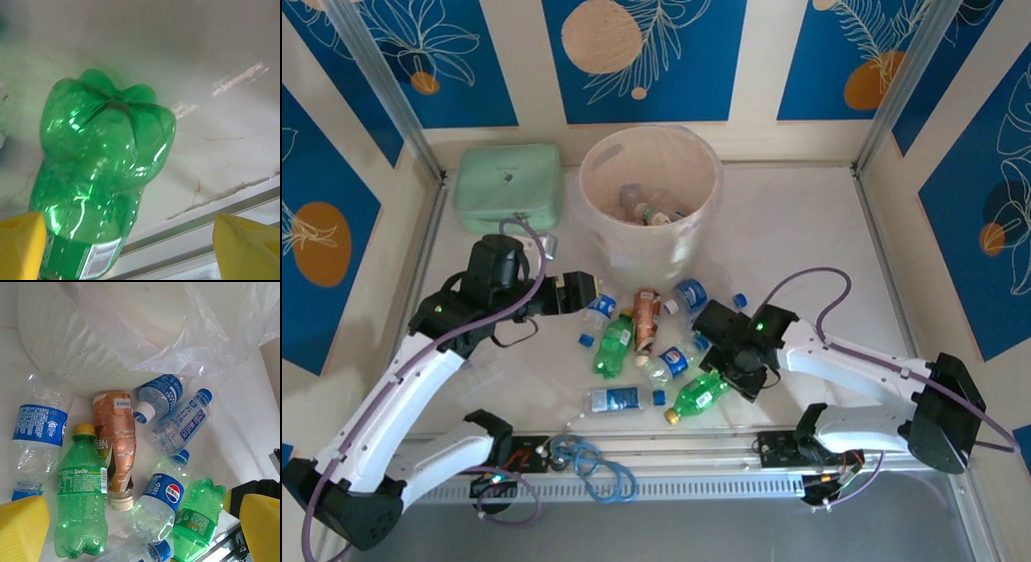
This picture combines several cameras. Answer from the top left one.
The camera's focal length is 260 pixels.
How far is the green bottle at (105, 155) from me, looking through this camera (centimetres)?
approximately 10.6 centimetres

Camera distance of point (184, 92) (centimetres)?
approximately 14.4 centimetres

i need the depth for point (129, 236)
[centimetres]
approximately 20.6 centimetres

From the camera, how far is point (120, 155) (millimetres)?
approximately 106 millimetres

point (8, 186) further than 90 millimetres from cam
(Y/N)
Y

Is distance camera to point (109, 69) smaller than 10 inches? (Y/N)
Y

